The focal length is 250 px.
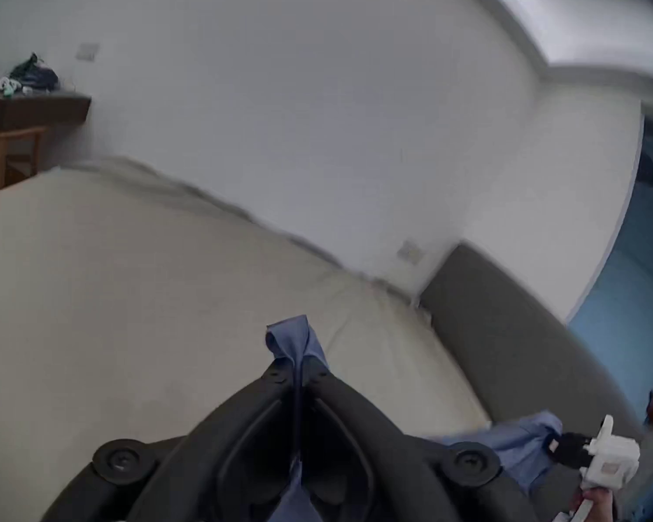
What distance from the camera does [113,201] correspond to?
0.63m

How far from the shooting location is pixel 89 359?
26.4 cm

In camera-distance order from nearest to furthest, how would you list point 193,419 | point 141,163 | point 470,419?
point 193,419, point 470,419, point 141,163

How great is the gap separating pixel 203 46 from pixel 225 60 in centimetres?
14.1

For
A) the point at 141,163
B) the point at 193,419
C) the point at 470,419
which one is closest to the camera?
the point at 193,419

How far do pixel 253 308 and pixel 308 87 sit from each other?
0.97 m

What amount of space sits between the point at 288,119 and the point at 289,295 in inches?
30.72

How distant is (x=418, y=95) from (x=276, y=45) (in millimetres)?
721

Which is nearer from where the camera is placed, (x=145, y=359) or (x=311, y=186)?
(x=145, y=359)

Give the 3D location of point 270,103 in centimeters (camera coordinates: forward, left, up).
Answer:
(95.0, 23.6, 70.9)

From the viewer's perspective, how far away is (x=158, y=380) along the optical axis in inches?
13.01

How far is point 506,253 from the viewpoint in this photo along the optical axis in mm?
1146

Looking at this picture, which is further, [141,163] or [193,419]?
[141,163]

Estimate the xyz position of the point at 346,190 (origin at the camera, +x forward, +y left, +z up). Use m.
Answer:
(1.206, -0.104, 0.349)

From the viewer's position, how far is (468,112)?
3.550ft

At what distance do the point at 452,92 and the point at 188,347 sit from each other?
1.55 m

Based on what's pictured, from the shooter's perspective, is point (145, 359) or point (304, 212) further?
point (304, 212)

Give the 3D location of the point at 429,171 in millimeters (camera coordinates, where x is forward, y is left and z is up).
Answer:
(1219, -565, 471)

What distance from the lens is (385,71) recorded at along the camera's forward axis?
0.94 meters

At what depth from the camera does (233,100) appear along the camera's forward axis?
91.2 cm

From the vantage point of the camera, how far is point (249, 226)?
1085 millimetres

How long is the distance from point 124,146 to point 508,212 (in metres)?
2.13

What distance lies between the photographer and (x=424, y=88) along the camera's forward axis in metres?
1.00
